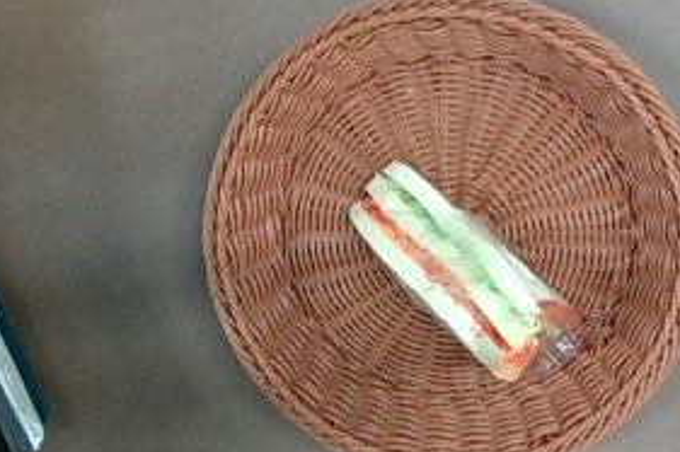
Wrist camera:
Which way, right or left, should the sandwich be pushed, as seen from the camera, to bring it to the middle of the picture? Left
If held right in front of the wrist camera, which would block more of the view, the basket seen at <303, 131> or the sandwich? The basket
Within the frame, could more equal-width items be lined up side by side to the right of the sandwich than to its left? No
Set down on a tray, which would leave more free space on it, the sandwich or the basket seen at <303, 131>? The sandwich
